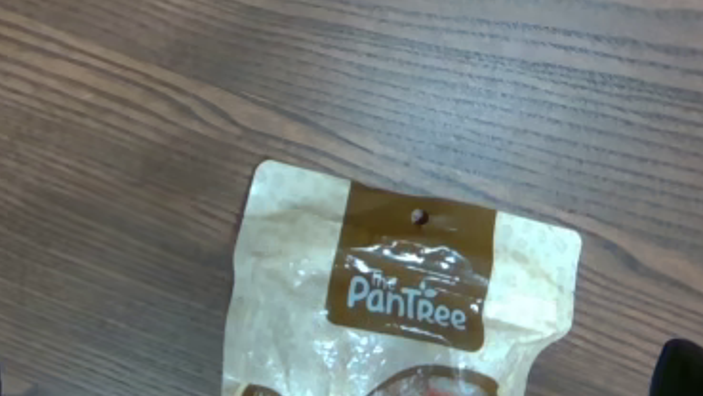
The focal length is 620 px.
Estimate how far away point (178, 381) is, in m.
0.29
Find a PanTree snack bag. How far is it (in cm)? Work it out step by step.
Pixel: (402, 292)
Edges: (227, 328), (527, 373)
Size in the image = √((527 - 227)² + (373 - 328)²) = 303 px
True size ≈ 13.9 cm
Distance from the camera = focal length × true size / size in the image = 620 × 13.9 / 303 = 28.4 cm
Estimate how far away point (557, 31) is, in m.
0.29
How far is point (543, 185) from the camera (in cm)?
28.9
